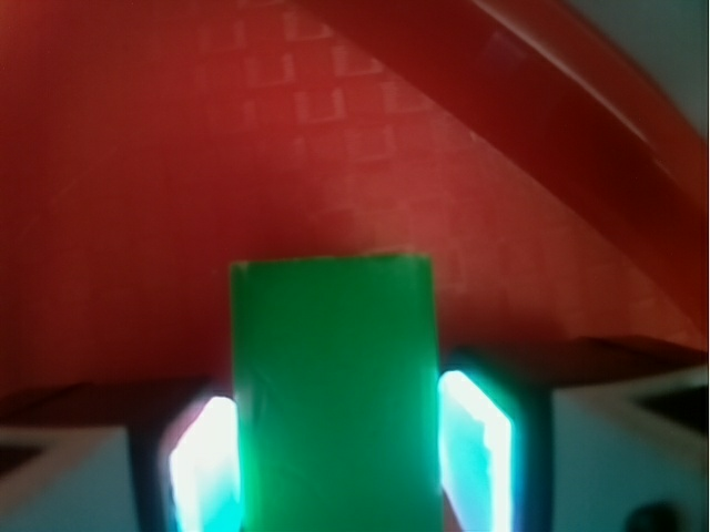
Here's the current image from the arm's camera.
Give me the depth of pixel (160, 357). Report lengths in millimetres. 90 mm
